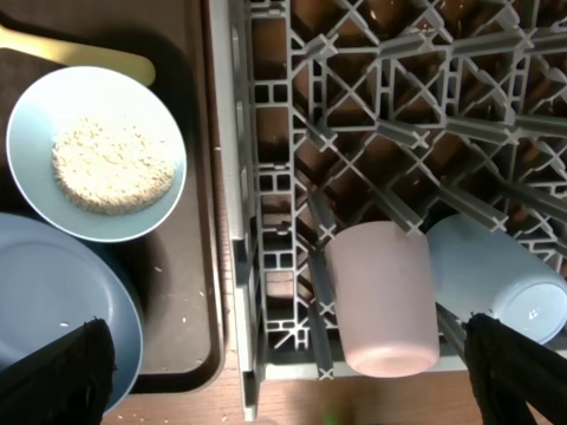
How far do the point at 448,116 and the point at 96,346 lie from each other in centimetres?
28.3

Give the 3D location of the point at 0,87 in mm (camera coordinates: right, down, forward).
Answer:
(-213, -94, 285)

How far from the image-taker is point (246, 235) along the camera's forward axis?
242 millimetres

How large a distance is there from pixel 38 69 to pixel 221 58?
17.7cm

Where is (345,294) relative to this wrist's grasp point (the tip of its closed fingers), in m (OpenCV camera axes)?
(0.042, 0.019, 0.157)

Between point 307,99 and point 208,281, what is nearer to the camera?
point 307,99

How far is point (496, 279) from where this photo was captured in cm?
23.6

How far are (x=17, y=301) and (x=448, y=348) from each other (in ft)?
1.272

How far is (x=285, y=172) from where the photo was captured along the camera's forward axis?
0.299 meters

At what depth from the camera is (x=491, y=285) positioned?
237 mm

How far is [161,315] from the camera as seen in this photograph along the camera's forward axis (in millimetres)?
352

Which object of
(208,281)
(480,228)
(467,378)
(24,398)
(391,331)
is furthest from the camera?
(467,378)

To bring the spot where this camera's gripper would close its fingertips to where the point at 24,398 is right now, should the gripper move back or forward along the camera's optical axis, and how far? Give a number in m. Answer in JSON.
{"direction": "back", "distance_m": 0.031}

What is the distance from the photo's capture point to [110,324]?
1.145 feet

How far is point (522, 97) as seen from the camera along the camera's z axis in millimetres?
285

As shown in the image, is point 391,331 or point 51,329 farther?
point 51,329

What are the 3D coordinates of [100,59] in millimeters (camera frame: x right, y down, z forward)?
(-132, -111, 274)

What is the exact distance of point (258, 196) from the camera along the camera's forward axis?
0.991 feet

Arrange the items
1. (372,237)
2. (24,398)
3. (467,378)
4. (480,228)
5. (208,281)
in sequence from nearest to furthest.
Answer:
(24,398) < (372,237) < (480,228) < (208,281) < (467,378)

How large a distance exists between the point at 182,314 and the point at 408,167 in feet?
0.774

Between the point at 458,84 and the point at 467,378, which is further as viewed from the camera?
the point at 467,378

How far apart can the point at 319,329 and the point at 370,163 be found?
0.459 ft

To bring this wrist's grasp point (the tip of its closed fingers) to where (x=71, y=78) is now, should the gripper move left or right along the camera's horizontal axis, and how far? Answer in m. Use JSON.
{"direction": "left", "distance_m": 0.135}

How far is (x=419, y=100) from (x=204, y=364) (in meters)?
0.304

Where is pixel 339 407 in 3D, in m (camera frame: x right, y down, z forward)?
(0.059, 0.203, 0.399)

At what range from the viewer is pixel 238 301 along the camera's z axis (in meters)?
0.237

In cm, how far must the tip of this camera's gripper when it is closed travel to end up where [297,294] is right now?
24.6
